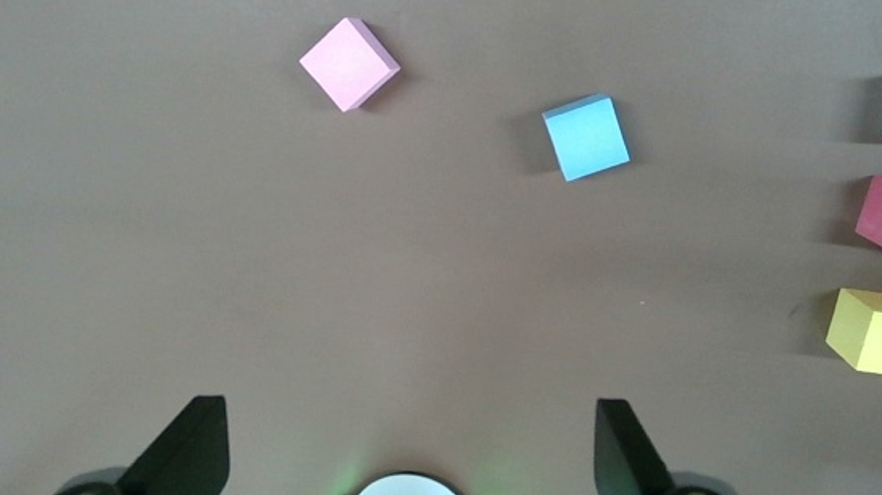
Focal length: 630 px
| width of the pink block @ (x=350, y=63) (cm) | 6.5 |
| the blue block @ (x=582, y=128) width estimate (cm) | 6.0 |
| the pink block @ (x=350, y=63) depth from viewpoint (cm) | 56.5 |
